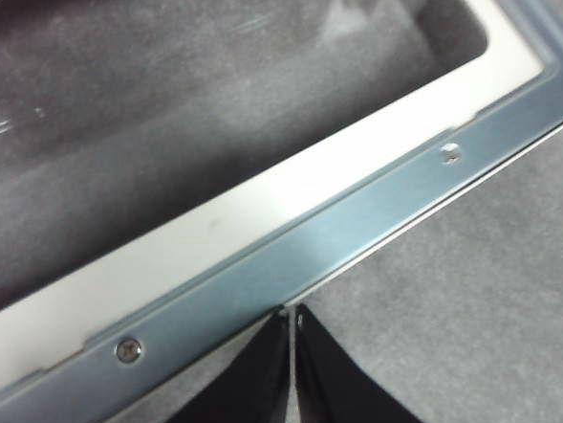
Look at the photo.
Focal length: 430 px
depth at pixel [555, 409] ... 18.7 centimeters.
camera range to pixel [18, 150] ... 17.0 centimeters.
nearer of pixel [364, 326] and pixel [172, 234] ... Pixel [172, 234].
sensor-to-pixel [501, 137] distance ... 16.3 centimeters.
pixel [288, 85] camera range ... 20.0 centimeters.
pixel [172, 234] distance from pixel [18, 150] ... 8.2 centimeters.
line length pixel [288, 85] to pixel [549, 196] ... 14.1 centimeters.
